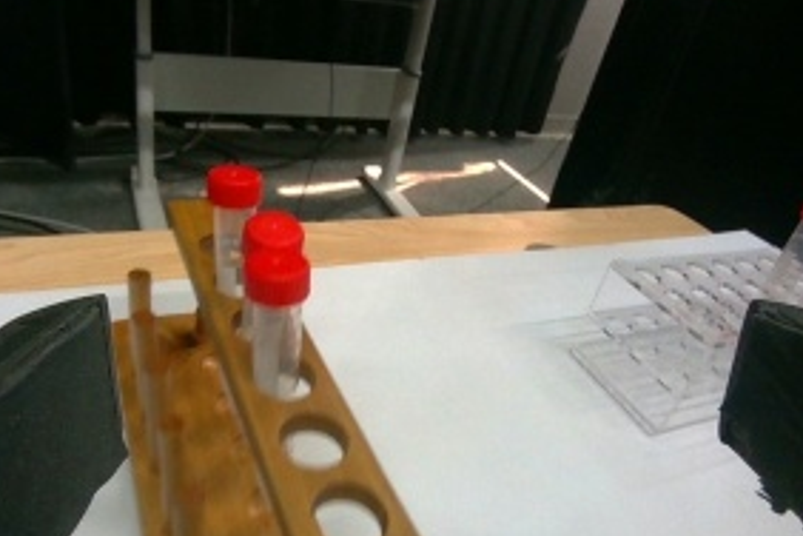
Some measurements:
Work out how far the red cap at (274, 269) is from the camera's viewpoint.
7.5 in
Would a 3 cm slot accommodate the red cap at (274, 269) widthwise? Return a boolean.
True
